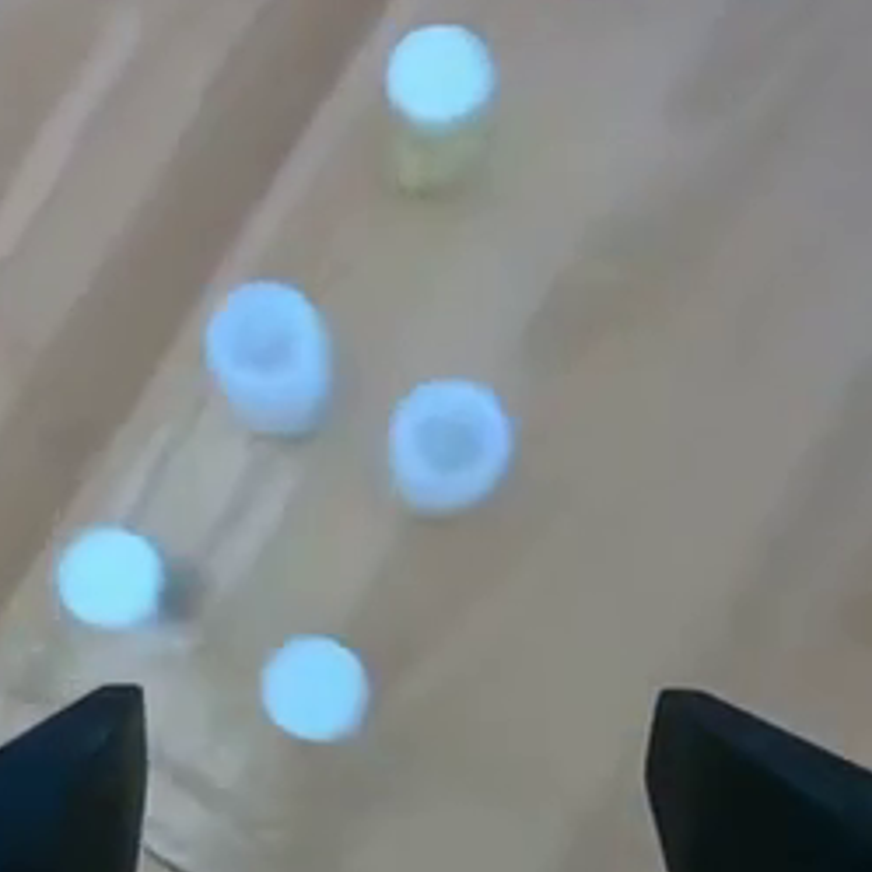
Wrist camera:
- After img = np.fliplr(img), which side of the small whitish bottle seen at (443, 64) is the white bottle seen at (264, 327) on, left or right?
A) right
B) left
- A) right
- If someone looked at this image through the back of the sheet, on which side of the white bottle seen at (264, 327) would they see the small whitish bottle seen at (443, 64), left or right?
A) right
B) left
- B) left
